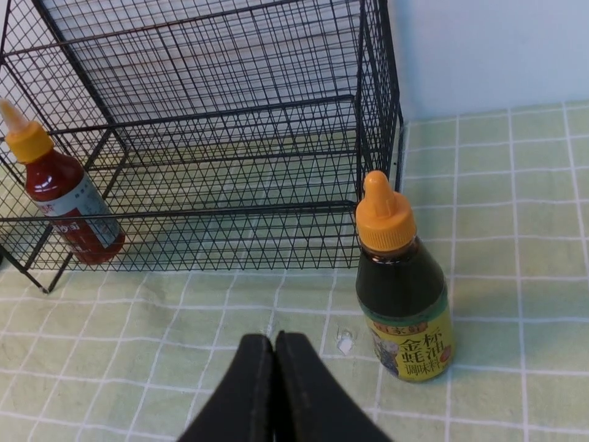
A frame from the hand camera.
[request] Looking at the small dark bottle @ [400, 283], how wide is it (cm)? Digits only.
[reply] 5.0
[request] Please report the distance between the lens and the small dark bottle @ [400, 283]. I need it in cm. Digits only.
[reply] 32.0
